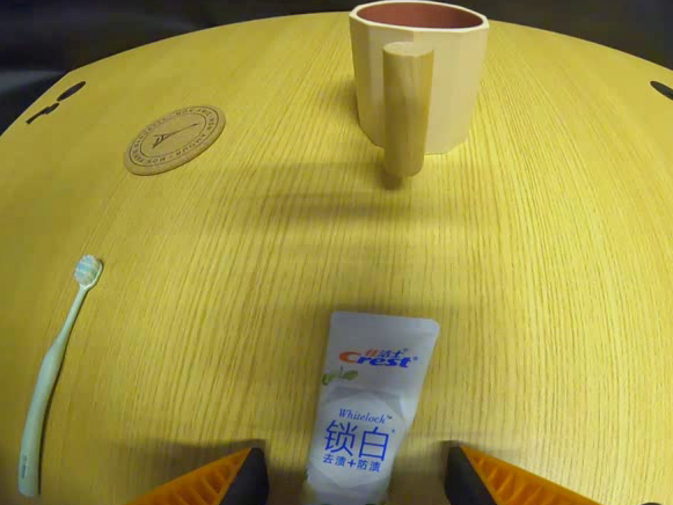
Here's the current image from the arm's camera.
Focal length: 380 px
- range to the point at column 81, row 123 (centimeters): 35
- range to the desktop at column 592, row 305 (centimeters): 16
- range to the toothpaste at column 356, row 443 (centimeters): 13
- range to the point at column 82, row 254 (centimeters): 23
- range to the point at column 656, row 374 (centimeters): 13
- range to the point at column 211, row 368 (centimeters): 17
